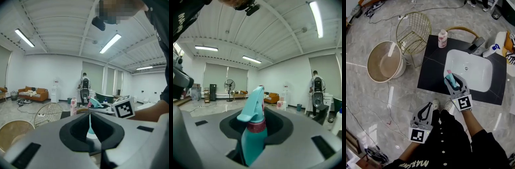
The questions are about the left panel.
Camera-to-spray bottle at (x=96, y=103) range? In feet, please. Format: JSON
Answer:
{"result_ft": 0.8}
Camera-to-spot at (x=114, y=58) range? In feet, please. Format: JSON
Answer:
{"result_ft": 8.1}
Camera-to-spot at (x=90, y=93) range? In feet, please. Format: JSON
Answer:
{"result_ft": 8.8}
